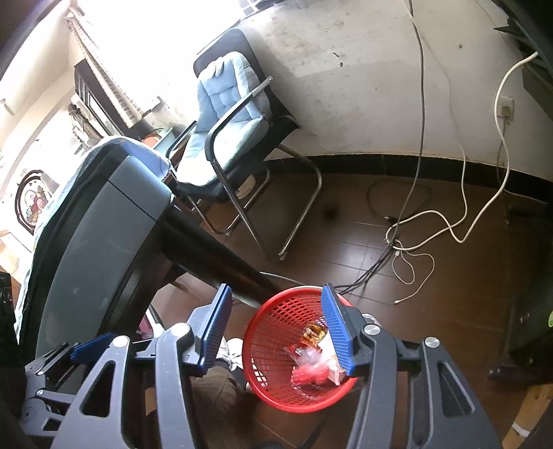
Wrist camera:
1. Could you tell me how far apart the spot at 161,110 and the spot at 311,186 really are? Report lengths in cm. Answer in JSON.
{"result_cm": 126.2}
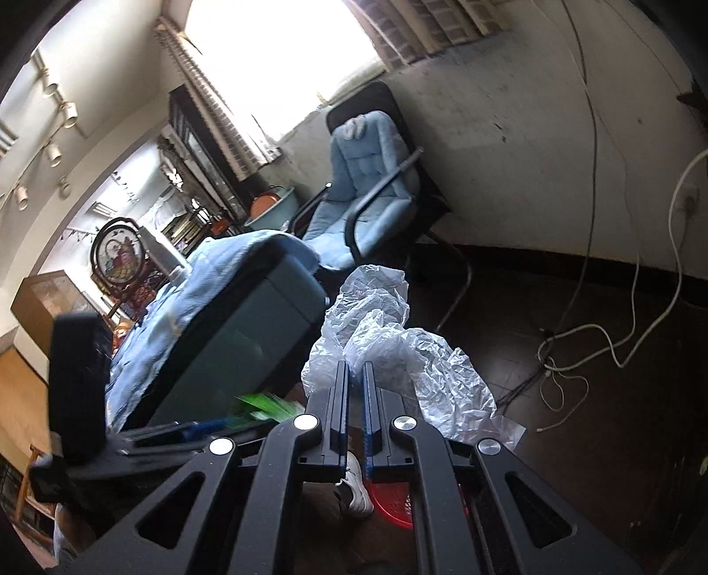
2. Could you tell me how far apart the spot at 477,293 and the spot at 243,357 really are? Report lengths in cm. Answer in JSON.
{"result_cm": 98.9}
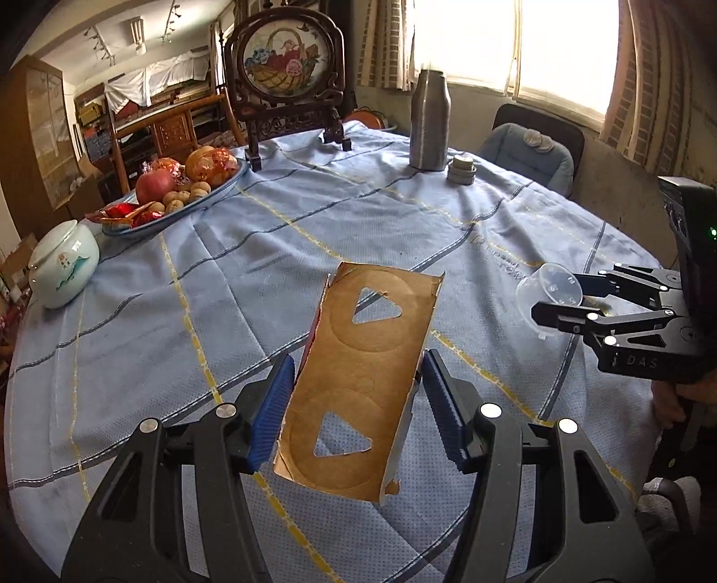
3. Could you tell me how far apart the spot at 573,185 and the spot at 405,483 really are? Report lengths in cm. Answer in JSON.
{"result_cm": 124.6}
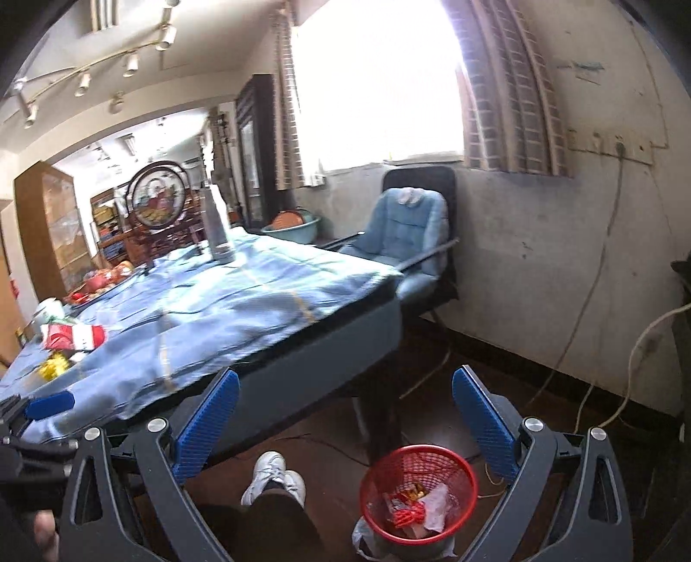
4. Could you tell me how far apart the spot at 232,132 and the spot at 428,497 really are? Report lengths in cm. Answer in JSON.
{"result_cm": 302.8}
